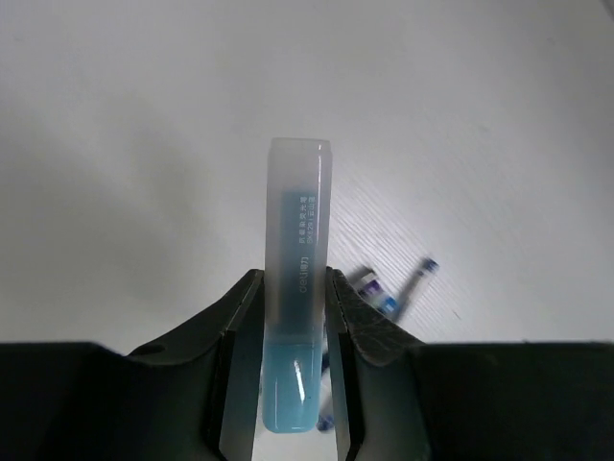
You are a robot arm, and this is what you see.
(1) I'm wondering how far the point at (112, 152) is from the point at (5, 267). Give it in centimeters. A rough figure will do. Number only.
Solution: 9
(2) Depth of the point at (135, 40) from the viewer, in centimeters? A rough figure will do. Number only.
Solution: 23
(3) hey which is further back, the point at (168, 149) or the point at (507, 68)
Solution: point at (507, 68)
